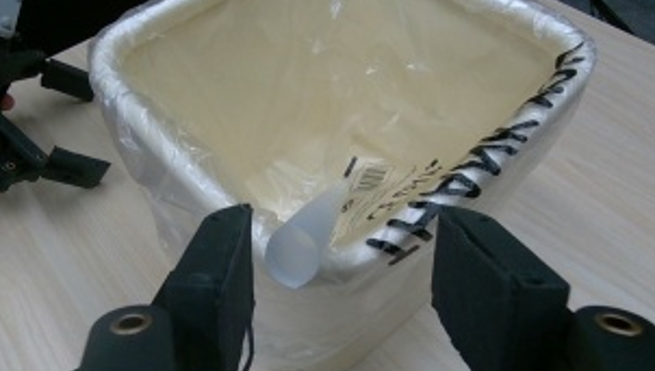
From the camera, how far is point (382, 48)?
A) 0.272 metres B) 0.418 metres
A
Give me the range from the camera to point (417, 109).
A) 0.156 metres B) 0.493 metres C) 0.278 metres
C
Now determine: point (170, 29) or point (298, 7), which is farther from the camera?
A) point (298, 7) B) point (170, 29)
A
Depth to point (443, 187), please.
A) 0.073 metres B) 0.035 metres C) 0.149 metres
C
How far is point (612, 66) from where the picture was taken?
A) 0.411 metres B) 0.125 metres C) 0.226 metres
A
